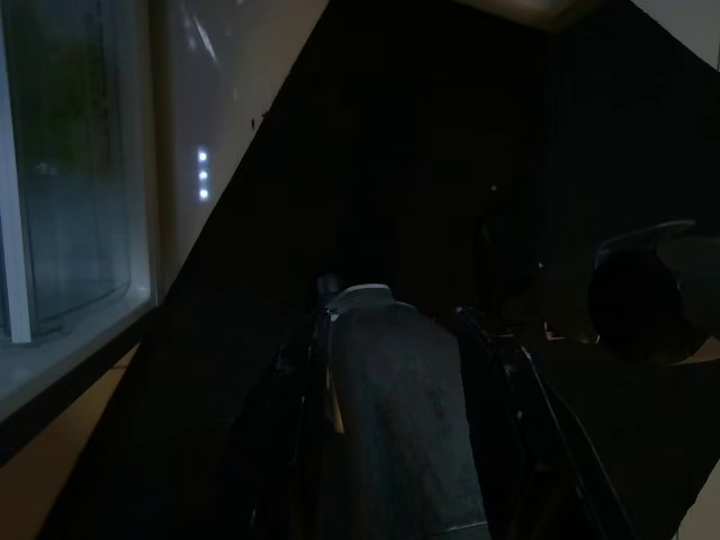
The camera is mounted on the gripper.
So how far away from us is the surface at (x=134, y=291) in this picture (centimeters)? Roughly 50.9 centimetres.
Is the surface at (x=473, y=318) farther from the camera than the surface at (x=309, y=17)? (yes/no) No.
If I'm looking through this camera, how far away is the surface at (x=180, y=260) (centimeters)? Roughly 55.9 centimetres.
